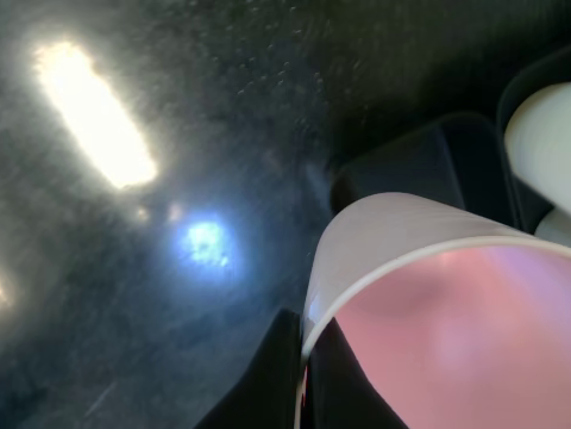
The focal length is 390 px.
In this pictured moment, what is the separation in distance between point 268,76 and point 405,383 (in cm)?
15.6

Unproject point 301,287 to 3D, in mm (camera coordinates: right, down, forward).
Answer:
(10, 47, 246)

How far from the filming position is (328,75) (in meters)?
0.205

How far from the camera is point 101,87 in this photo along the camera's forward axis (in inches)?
7.58

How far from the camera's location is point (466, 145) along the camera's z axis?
220 millimetres

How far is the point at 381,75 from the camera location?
8.23 inches

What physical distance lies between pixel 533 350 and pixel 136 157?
7.63 inches

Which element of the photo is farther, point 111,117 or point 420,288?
point 111,117

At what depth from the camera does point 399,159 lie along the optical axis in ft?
0.733

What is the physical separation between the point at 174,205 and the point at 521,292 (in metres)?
0.170

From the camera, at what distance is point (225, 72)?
0.198 metres

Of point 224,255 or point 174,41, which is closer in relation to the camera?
point 174,41

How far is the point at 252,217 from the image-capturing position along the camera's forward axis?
8.89 inches

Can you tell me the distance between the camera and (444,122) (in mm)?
219

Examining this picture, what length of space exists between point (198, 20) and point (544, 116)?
7.16 inches

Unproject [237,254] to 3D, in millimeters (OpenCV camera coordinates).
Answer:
(-29, 24, 233)

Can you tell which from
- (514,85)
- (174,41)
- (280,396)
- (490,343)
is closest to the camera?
(280,396)

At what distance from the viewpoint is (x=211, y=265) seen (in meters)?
0.233

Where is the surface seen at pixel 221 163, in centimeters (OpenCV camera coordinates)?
(-3.5, -2.8, 21.4)

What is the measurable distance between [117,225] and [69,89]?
2.93 inches

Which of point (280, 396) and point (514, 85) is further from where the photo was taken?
point (514, 85)

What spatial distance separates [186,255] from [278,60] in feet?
0.399

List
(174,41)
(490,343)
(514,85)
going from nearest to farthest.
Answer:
1. (490,343)
2. (174,41)
3. (514,85)
